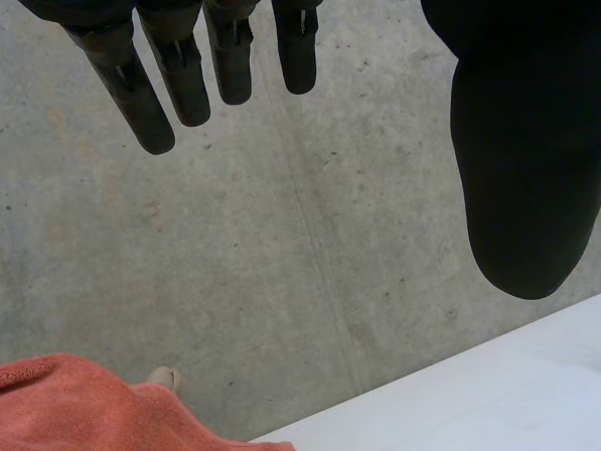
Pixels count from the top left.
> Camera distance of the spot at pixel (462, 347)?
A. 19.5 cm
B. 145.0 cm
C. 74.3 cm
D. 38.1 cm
C
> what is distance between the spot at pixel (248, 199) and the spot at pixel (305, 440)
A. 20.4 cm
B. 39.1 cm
B
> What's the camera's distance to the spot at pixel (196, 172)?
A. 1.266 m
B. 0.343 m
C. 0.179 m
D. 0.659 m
D
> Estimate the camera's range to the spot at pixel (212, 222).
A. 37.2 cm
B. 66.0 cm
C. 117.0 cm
B
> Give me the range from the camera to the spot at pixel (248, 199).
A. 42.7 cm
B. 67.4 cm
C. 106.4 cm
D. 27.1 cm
B
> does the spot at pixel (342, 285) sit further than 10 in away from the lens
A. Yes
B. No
A
